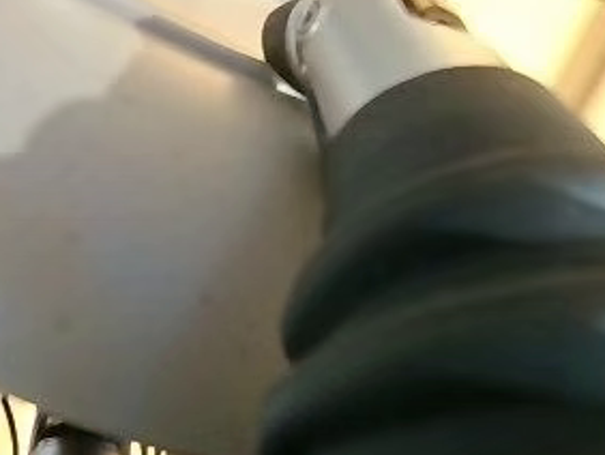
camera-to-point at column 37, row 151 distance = 3 in
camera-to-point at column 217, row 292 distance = 3 in
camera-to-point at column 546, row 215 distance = 2 in
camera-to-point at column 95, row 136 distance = 3 in
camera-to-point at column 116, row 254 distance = 3 in
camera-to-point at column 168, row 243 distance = 3 in
